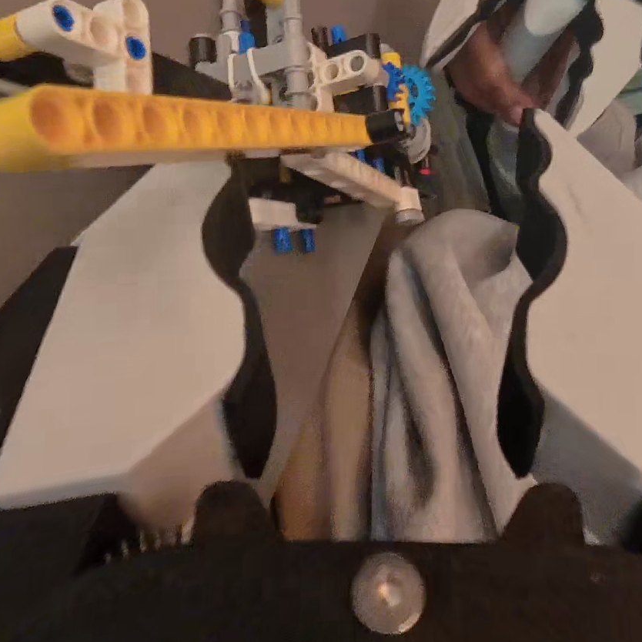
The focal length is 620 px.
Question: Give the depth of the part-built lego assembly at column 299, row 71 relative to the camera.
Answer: The distance between the lens and the part-built lego assembly at column 299, row 71 is 15.7 centimeters.

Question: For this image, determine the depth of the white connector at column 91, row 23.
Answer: The white connector at column 91, row 23 has a depth from the camera of 10.3 centimeters.

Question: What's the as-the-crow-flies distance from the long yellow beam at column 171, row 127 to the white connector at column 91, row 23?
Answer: The actual distance between the long yellow beam at column 171, row 127 and the white connector at column 91, row 23 is close to 3.6 centimeters.

